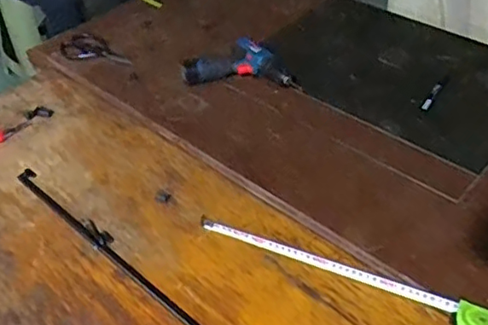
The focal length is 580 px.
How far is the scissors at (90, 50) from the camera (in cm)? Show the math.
Edges: (60, 53), (127, 58)
Real size across the view ≈ 15.4 cm
Size in the image = √((127 - 60)² + (58 - 53)²) = 67 px
Distance = focal length · real size / size in the image = 580 · 15.4 / 67 = 133.3 cm
